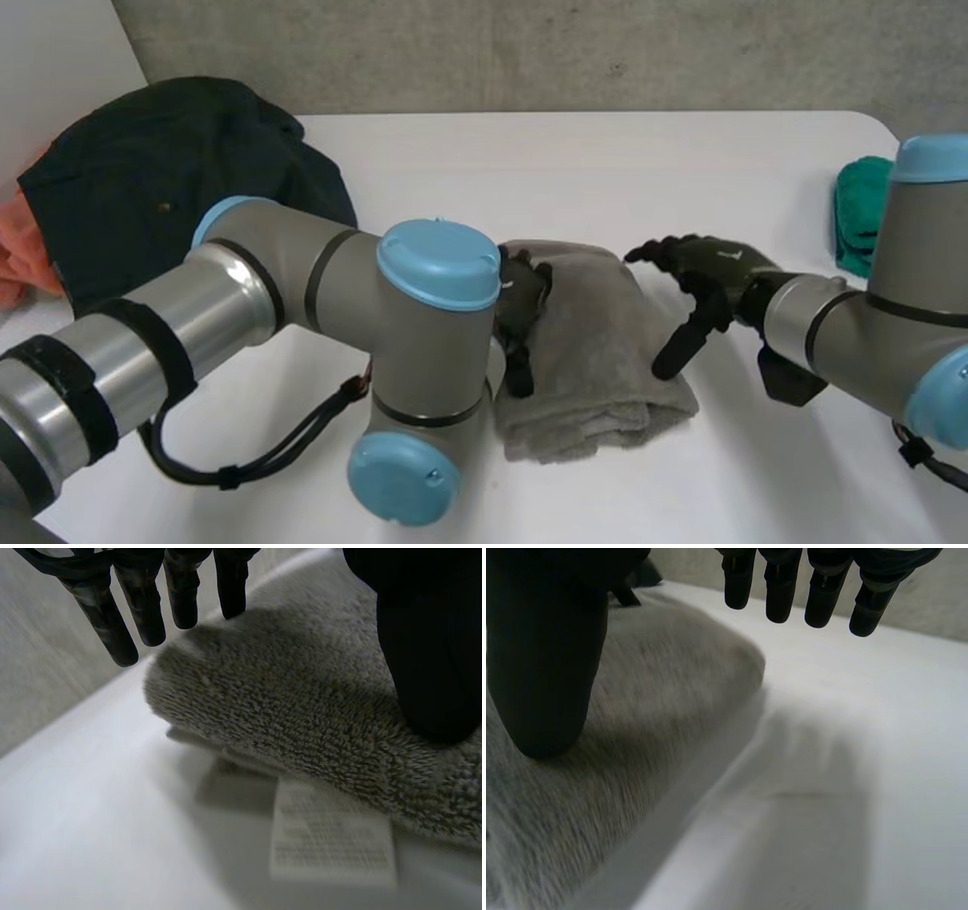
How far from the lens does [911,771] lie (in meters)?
0.20

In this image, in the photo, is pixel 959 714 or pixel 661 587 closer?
pixel 959 714

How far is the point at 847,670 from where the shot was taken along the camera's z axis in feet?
1.09

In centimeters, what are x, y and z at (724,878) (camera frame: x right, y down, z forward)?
(0.0, 6.7, 12.9)

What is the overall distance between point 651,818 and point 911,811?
5.68 inches

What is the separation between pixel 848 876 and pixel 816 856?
0.02 meters

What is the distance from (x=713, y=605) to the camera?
22.10 inches

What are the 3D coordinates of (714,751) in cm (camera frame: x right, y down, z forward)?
(-0.7, 1.6, 19.9)

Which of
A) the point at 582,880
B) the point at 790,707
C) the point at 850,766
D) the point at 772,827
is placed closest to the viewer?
the point at 582,880

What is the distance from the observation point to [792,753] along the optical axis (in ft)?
0.66

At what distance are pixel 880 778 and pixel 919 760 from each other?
0.139 feet

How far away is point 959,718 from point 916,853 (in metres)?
0.18

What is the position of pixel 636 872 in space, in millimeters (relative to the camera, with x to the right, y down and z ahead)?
(-38, 64, 128)

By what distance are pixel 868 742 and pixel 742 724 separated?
95mm

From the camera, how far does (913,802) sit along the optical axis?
0.564 ft

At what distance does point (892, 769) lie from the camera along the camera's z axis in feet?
0.64

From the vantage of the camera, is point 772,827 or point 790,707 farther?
point 790,707

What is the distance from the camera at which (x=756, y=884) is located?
12.8 cm

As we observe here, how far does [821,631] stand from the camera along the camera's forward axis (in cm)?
46.6

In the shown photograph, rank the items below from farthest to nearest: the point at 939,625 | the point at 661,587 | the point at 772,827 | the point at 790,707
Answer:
the point at 661,587 > the point at 939,625 > the point at 790,707 > the point at 772,827

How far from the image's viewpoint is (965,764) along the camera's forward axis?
205mm

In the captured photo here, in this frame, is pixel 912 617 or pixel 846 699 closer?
pixel 846 699

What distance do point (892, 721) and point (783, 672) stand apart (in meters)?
0.11
